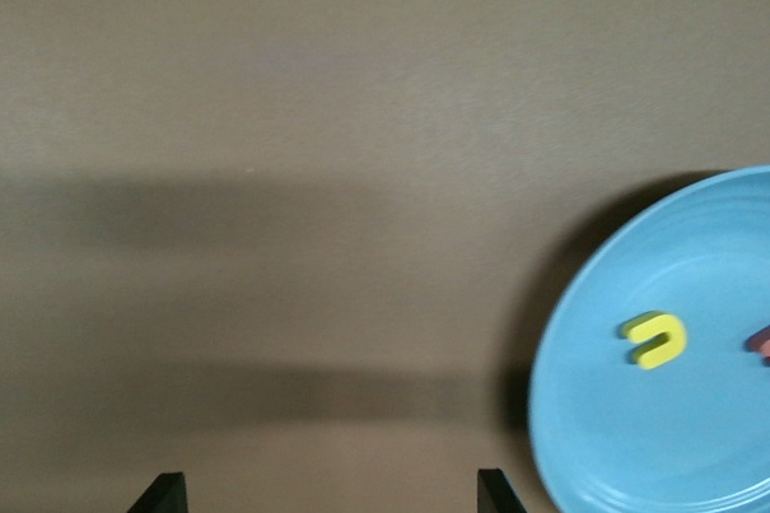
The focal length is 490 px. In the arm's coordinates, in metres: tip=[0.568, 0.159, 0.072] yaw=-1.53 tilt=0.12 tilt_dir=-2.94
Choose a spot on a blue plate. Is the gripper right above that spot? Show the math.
Blue plate: pixel (652, 457)
Where the gripper would land: (338, 384)
Offset right in the picture: about 0.158 m
Offset up in the picture: about -0.043 m
Picture right, in the arm's axes = (cos(yaw), sin(yaw)) = (cos(-1.53), sin(-1.53)) = (0.041, -0.999)
Picture up, in the arm's axes = (-sin(yaw), cos(yaw)) = (0.999, 0.041)
Move = offset right * picture right + offset up * picture up = 0.158 * (0.041, -0.999) + (-0.043) * (0.999, 0.041) = (-0.036, -0.160) m
Target = tip + move = (0.568, 0.159) + (-0.036, -0.160) = (0.532, -0.001) m
Distance to move = sqrt((-0.036)^2 + (-0.160)^2) = 0.164 m
Lined up (within 0.02 m)? 0.164 >= 0.02, so no
